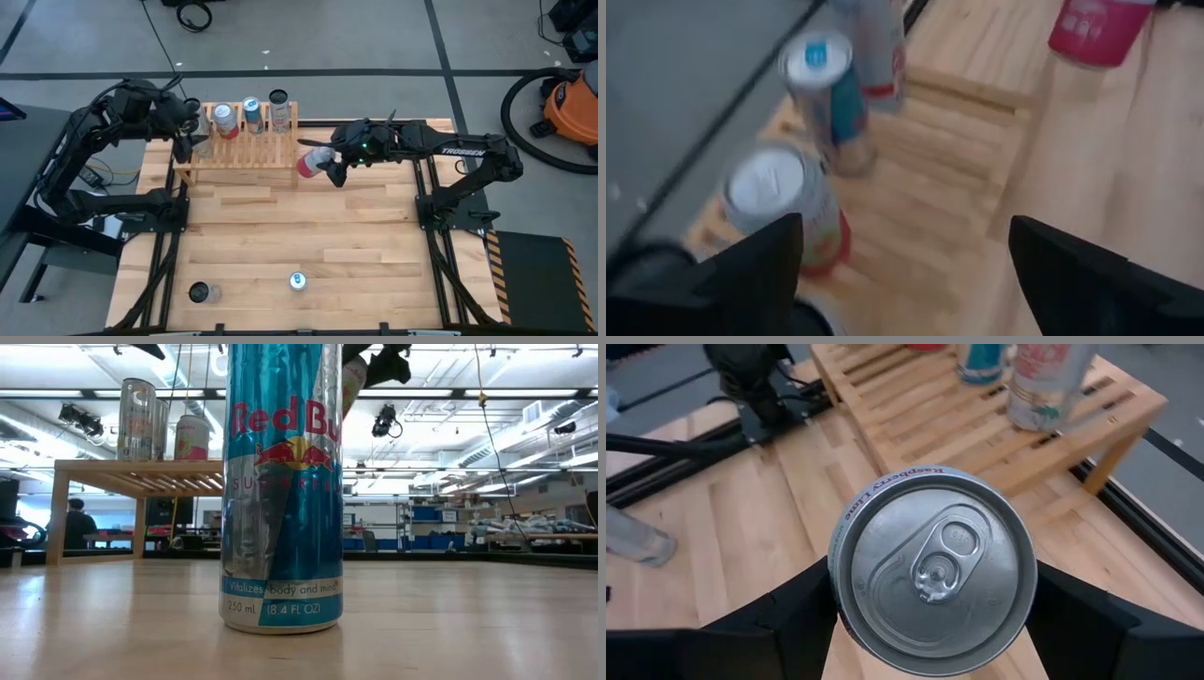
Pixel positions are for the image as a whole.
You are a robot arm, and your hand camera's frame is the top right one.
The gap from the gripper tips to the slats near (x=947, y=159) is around 24.0 cm.
